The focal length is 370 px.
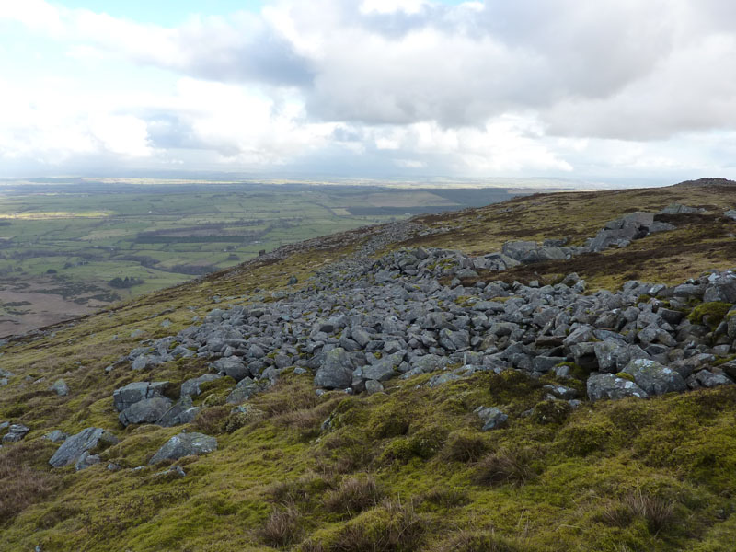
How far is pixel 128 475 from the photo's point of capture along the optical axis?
1073 centimetres

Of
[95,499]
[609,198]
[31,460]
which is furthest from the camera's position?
[609,198]

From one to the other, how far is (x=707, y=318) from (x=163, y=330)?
35.1 meters

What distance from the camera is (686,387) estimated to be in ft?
27.3

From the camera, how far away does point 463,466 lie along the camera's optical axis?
795 cm

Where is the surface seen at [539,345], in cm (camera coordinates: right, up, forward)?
(564, -228, 1220)

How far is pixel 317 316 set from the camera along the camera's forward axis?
24.9 meters

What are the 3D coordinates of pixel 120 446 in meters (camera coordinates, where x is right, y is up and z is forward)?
(-8.40, -5.80, 12.61)

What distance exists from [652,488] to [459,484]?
3246 millimetres

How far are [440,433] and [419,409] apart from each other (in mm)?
1307

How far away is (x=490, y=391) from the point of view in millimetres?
10273

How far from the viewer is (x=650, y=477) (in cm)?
612

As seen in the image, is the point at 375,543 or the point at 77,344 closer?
the point at 375,543

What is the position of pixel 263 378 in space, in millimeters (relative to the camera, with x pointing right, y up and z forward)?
(-4630, -4548, 16438)

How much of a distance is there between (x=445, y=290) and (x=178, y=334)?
2054 centimetres

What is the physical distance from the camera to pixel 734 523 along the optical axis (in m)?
4.98

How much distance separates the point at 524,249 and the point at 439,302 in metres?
15.5

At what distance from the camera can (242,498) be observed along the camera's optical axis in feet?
27.5

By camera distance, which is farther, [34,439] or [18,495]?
[34,439]

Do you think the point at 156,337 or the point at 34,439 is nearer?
the point at 34,439

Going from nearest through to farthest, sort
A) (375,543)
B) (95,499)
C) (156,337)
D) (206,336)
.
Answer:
(375,543)
(95,499)
(206,336)
(156,337)

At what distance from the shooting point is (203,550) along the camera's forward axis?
6.86 m

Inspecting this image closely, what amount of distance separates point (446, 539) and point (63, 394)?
23810mm
